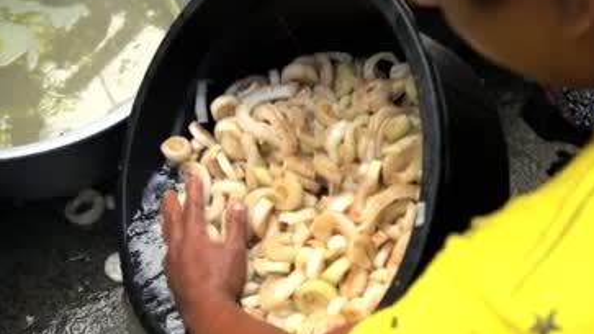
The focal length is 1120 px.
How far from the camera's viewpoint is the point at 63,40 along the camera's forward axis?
1.79 metres

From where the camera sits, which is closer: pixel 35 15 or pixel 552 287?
pixel 552 287

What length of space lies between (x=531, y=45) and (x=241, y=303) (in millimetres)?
670

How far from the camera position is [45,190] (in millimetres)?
1639

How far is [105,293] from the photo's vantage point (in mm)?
1616

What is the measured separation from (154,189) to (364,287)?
0.33 m

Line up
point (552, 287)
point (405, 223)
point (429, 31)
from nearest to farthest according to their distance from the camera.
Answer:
point (552, 287), point (405, 223), point (429, 31)

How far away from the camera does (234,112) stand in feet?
4.93

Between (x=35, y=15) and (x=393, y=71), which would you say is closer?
(x=393, y=71)

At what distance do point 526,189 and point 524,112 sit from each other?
0.14m

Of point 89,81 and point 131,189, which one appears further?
point 89,81

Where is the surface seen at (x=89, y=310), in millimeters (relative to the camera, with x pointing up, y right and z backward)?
(-204, -295, -1601)

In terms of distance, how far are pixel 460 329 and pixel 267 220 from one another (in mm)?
677

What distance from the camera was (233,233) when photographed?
137 cm

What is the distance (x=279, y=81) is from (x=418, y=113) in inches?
8.3

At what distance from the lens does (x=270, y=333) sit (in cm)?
108

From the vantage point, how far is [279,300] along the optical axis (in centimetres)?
134

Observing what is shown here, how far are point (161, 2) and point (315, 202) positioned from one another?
0.54 meters

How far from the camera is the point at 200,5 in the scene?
1.41 meters

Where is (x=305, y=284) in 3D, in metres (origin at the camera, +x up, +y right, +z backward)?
(-0.14, 0.01, -1.36)

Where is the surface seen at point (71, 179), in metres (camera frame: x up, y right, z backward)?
(-0.02, -0.32, -1.62)

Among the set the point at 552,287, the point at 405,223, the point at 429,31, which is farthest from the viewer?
the point at 429,31

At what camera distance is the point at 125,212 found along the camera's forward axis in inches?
56.0
